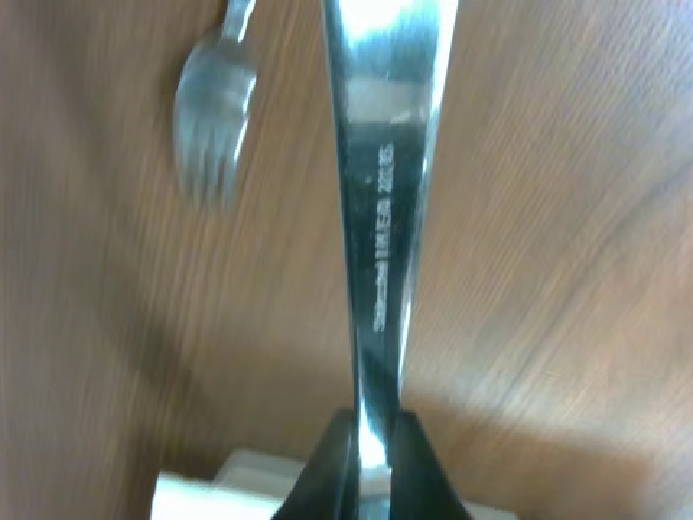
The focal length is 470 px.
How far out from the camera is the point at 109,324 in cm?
24.5

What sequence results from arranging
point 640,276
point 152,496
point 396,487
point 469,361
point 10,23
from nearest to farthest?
point 396,487 → point 10,23 → point 640,276 → point 469,361 → point 152,496

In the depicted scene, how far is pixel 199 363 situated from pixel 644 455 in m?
0.25

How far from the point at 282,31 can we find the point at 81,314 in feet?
0.56

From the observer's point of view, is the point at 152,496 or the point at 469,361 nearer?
the point at 469,361

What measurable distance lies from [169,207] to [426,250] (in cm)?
11.6

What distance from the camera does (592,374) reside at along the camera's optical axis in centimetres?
23.3

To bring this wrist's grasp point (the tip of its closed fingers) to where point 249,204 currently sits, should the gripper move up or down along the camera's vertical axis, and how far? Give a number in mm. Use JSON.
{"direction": "up", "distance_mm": 59}

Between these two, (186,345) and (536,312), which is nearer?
(536,312)

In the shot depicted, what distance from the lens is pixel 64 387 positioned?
0.880 feet

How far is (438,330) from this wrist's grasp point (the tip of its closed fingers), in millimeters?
140

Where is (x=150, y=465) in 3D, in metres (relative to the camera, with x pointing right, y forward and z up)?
(-0.119, 0.293, -0.126)

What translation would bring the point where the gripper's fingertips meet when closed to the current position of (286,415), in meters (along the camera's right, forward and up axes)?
(-0.038, 0.169, -0.052)

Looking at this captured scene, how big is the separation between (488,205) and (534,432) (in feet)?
0.46

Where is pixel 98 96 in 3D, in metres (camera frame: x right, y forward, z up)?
(-0.098, 0.191, 0.065)

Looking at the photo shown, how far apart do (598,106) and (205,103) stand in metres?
0.15

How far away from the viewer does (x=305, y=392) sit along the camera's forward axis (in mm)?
254

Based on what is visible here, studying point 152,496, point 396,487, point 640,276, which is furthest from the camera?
point 152,496

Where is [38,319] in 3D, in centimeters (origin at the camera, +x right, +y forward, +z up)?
(-15.8, 24.8, -3.1)

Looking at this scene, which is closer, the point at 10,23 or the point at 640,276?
the point at 10,23

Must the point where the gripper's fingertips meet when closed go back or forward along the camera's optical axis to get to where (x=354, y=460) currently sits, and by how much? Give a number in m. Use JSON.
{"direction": "back", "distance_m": 0.024}

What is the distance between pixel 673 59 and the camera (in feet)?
0.54

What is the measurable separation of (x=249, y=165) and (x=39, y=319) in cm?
14.4

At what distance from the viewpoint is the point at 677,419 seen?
0.24 metres

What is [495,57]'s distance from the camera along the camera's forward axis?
17.0 centimetres

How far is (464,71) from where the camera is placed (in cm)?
17.4

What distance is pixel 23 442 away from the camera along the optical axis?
0.29 meters
